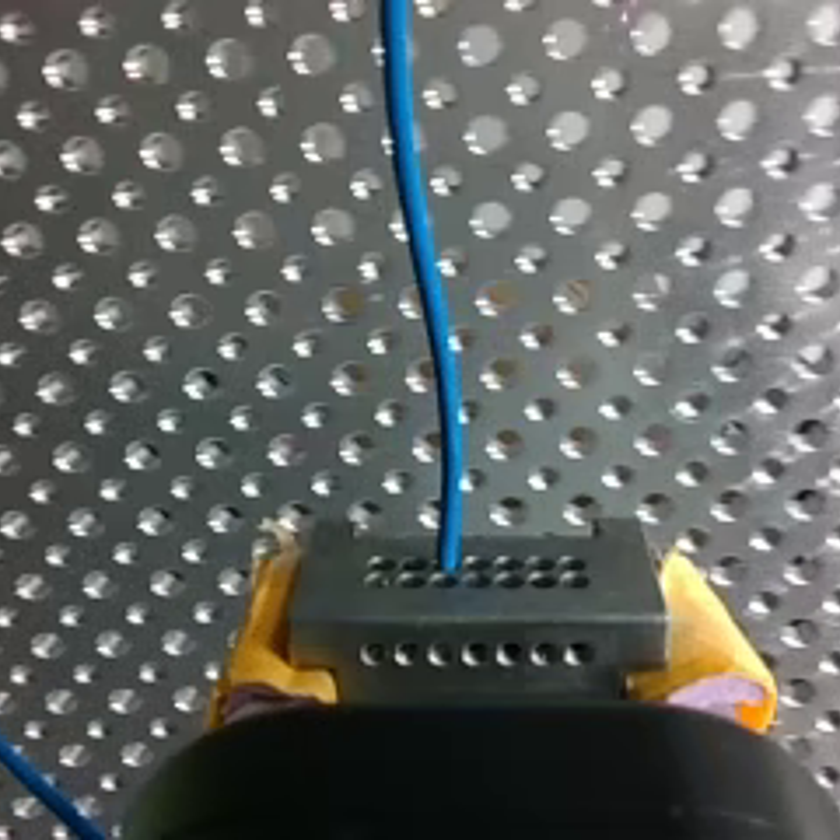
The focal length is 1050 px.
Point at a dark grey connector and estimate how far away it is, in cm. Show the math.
Pixel: (477, 593)
Edges: (288, 618), (662, 609)
Apparent size = √((662 − 288)² + (618 − 609)²) = 374 px
Physical size ≈ 4.1 cm
Depth = focal length × physical size / apparent size = 1050 × 4.1 / 374 = 11.5 cm
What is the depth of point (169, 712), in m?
0.323
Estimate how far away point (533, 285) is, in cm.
26.7
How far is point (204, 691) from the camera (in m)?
0.319
